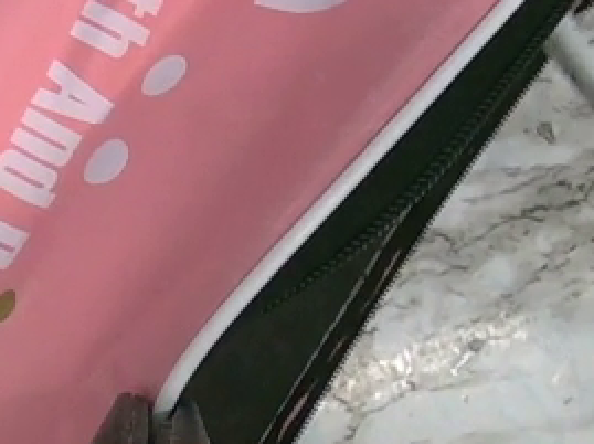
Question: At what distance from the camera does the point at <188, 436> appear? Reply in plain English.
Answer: I'd estimate 121 millimetres.

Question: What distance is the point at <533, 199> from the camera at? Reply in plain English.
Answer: That's 285 millimetres.

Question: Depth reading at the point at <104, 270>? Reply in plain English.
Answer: 162 millimetres, roughly.

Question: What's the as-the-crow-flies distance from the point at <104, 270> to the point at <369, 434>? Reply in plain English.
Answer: Approximately 142 millimetres.

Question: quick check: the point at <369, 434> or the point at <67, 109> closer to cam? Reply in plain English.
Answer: The point at <67, 109>, it seems.

